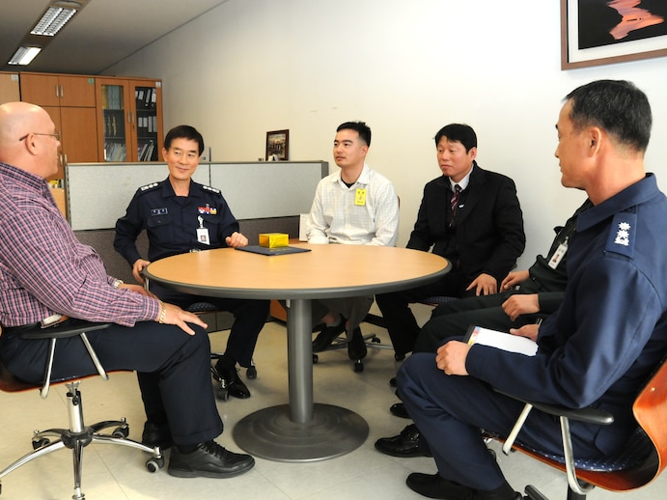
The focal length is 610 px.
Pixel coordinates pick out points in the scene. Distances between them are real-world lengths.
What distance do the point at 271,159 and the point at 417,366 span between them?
3946mm

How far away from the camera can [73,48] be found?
27.4ft

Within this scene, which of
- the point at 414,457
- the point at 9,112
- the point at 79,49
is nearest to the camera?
the point at 9,112

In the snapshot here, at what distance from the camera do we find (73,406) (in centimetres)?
216

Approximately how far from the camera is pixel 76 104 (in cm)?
765

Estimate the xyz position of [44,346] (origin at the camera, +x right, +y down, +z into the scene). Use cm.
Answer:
(-94, 31, 197)

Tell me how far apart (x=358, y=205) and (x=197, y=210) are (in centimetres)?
91

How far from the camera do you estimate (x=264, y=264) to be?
2.47 metres

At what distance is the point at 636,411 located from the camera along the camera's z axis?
4.24 ft

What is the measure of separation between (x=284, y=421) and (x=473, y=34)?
7.87 ft

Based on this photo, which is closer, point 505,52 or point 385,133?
point 505,52

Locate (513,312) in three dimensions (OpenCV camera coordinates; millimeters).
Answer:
(656, 227, 2215)

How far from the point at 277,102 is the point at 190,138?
226 centimetres

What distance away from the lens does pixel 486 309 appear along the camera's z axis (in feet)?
8.16

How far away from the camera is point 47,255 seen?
6.20 feet

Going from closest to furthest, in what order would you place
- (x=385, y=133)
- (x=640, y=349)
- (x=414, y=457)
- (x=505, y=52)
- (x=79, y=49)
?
(x=640, y=349)
(x=414, y=457)
(x=505, y=52)
(x=385, y=133)
(x=79, y=49)

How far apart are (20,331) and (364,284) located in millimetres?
1127

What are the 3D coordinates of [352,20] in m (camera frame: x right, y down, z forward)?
(0.14, -1.66, 4.40)

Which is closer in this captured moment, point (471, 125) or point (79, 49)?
point (471, 125)

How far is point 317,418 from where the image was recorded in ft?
8.85

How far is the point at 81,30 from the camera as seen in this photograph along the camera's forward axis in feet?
23.8

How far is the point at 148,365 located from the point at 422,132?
2.46 m

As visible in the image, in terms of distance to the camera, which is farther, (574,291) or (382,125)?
(382,125)
